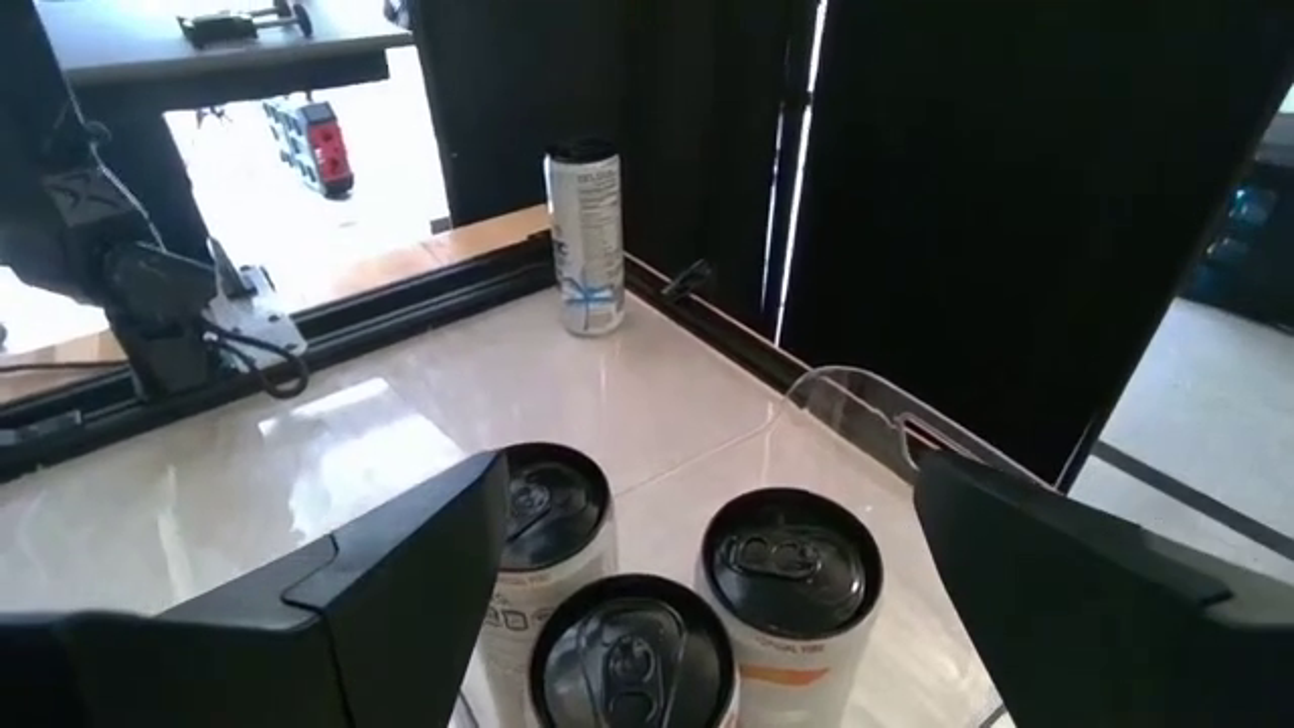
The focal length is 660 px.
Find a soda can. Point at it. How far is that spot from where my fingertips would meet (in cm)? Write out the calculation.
Where the fingertips would meet: at (721, 475), depth ~ 10.9 cm
Soda can: at (581, 164), depth ~ 48.8 cm
Forward = object depth - fingertip depth = 48.8 - 10.9 = 37.9 cm
Right of the fingertips ~ -6.8 cm
Down from the fingertips ~ -16.8 cm
Straight-line distance = sqrt(forward**2 + right**2 + down**2) = sqrt(37.9**2 + (-6.8)**2 + (-16.8)**2) = 42.0 cm
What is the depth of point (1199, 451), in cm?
175.5
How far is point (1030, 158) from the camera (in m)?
0.805
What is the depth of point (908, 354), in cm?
105.6
